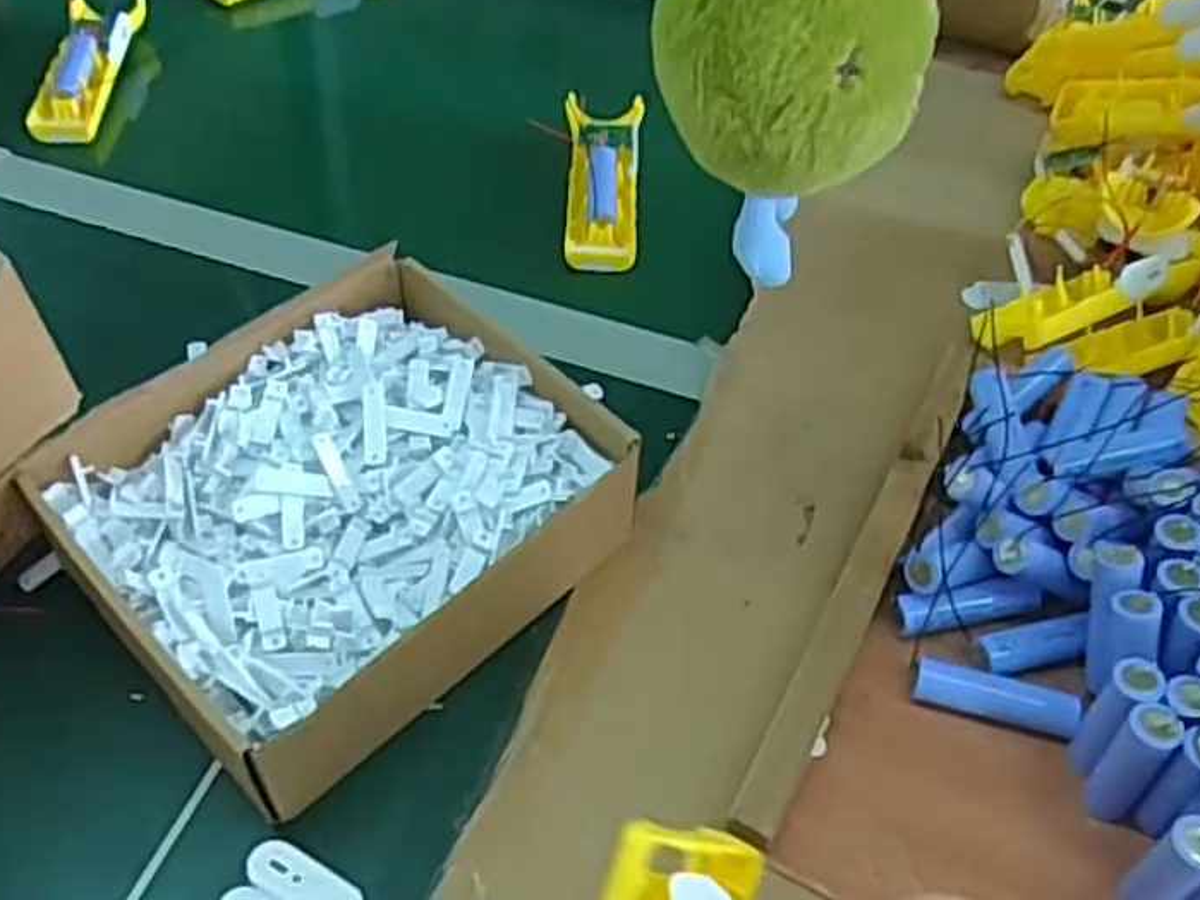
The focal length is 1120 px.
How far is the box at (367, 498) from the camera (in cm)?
50.0
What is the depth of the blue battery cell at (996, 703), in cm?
47.1
